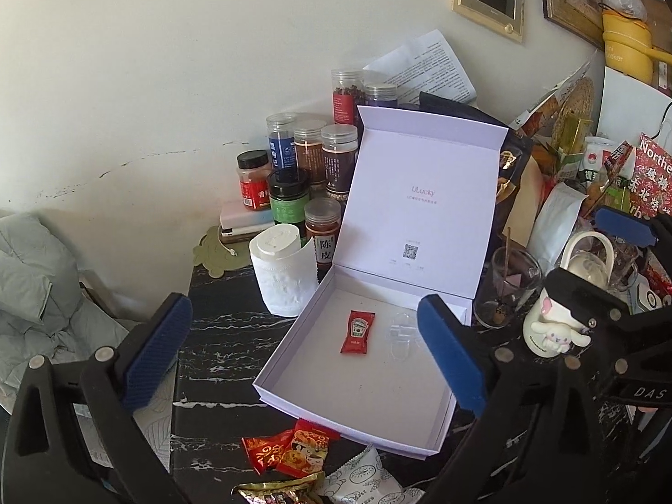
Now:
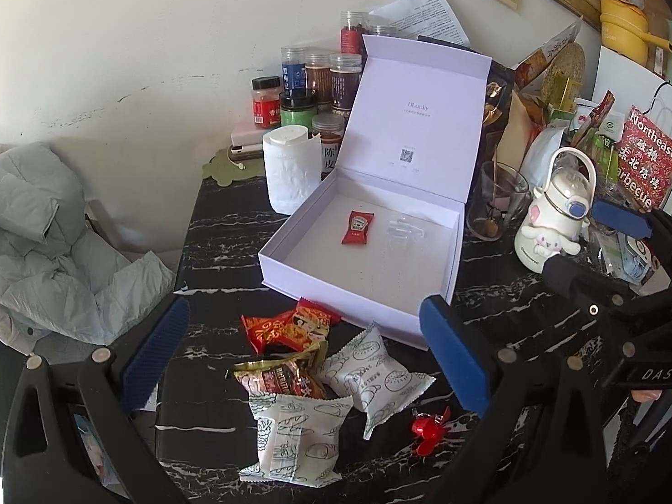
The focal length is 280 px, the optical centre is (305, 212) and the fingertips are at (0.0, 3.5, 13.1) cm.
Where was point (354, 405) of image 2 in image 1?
out of view
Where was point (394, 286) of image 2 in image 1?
[395, 404]
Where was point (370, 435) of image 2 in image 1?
out of view
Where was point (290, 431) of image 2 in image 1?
out of view
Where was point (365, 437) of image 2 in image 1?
out of view
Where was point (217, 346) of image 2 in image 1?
[221, 461]
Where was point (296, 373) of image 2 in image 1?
[296, 500]
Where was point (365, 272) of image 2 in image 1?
[364, 387]
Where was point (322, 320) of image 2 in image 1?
[320, 444]
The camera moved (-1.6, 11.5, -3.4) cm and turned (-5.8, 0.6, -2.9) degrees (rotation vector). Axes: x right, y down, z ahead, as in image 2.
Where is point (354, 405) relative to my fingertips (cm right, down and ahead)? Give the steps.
In image 1: out of view, so can't triangulate
Estimated depth ≈ 21.1 cm
Right of the camera ≈ 4.5 cm
Down from the camera ≈ 17.9 cm
From the fingertips = (right, down, depth) − fingertips = (4.5, 17.9, 21.1) − (0.0, 3.5, 13.1) = (4.5, 14.4, 8.0) cm
Would the fingertips close on that exact spot? no
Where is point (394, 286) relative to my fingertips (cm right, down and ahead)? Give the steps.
In image 1: (395, 404)
Lens distortion: too large to triangulate
Estimated depth ≈ 34.1 cm
Right of the camera ≈ 11.5 cm
Down from the camera ≈ 9.6 cm
From the fingertips = (right, down, depth) − fingertips = (11.5, 9.6, 34.1) − (0.0, 3.5, 13.1) = (11.5, 6.1, 21.0) cm
Would the fingertips close on that exact spot? no
